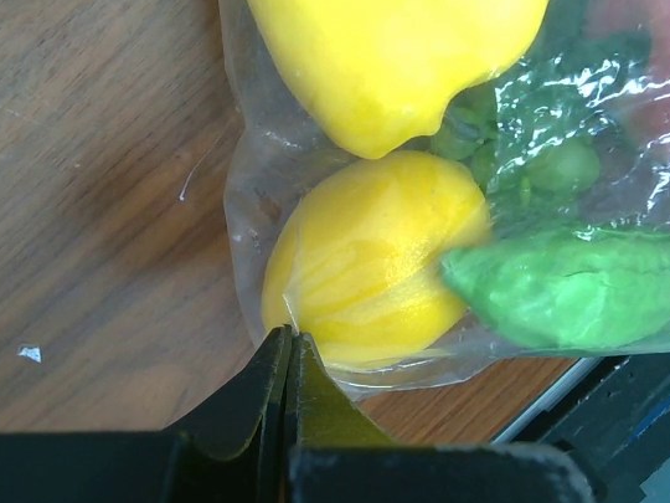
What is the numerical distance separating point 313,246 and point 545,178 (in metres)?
0.079

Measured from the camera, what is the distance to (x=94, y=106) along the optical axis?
0.155m

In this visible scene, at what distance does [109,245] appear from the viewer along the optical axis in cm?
17.2

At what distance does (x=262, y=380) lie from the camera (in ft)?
0.328

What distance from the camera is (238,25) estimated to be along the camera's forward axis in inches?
6.34

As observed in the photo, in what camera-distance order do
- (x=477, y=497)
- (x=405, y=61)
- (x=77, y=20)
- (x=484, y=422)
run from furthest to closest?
(x=484, y=422)
(x=77, y=20)
(x=405, y=61)
(x=477, y=497)

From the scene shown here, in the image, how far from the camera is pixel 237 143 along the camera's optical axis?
0.175 meters

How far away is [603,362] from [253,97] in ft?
0.849

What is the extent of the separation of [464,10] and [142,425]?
0.193 metres

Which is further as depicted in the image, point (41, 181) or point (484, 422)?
point (484, 422)

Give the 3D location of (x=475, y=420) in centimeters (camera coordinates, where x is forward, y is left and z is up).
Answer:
(27.1, -7.9, -9.5)

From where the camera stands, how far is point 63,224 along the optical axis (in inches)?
6.45

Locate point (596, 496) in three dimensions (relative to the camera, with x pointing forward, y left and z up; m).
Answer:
(0.322, -0.175, -0.164)

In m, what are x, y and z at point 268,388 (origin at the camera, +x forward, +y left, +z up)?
(0.096, 0.013, -0.027)

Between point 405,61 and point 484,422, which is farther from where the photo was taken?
point 484,422

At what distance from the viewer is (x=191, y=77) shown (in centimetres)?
16.2

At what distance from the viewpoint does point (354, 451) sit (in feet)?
0.107

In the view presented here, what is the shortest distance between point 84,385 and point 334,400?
0.460 ft

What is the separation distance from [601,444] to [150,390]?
28.0 centimetres

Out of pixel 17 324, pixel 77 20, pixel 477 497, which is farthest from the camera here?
pixel 17 324

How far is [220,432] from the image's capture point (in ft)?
0.241

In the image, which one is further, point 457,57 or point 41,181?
point 41,181

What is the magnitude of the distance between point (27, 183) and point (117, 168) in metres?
0.029
